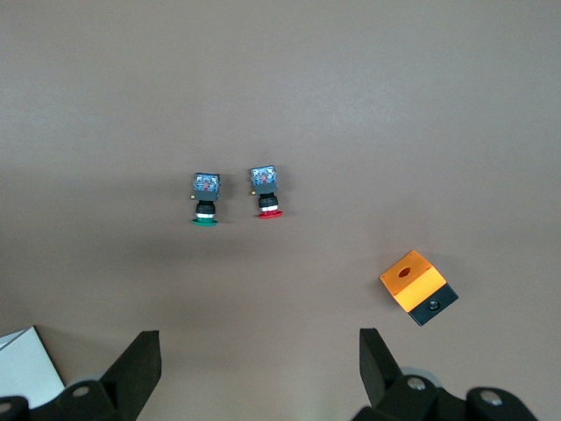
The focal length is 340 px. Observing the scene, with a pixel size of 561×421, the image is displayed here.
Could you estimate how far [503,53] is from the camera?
48.2 cm

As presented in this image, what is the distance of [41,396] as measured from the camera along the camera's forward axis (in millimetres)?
544

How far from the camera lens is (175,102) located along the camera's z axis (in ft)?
1.63

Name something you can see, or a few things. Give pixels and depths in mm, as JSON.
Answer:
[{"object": "orange box", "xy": [418, 287], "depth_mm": 480}]

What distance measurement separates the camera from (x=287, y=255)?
0.55 meters

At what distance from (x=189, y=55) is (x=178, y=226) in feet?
0.84

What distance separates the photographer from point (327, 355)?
590 millimetres

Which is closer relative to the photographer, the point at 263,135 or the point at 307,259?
the point at 263,135

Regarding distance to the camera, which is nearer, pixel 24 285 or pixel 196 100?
pixel 196 100

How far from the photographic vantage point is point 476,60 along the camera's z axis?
1.588ft

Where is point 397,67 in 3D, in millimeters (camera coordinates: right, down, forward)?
(166, -209, 486)

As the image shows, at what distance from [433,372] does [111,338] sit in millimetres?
567

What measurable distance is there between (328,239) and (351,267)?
62 mm

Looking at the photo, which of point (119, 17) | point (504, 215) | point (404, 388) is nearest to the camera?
point (404, 388)

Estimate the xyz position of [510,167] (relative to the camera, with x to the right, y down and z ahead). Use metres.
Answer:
(0.351, -0.069, 0.518)

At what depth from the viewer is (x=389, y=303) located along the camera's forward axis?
0.57 metres

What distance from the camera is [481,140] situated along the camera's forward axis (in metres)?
0.51

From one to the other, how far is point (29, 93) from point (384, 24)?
1.718 ft
